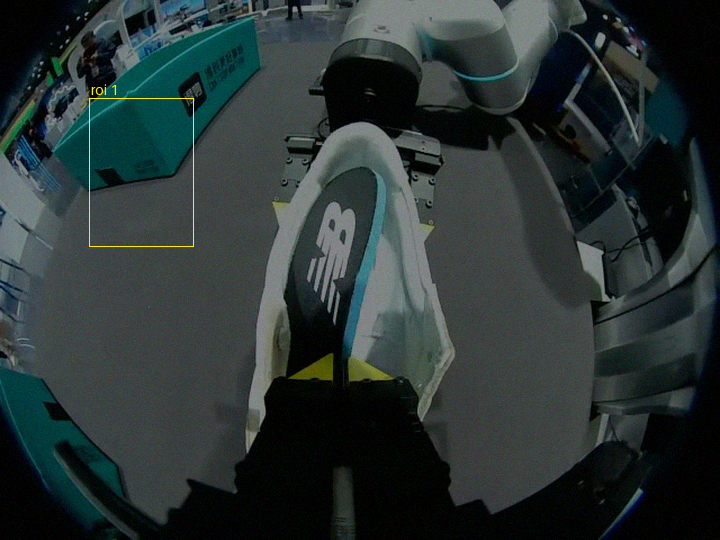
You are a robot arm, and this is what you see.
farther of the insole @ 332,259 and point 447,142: Point 447,142.
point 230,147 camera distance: 262 mm.
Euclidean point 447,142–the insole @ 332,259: 287 mm.
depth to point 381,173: 125 mm.
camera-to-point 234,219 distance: 222 mm.
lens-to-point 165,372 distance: 158 mm.
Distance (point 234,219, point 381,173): 168 mm.
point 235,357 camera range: 174 mm.
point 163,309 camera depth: 181 mm.
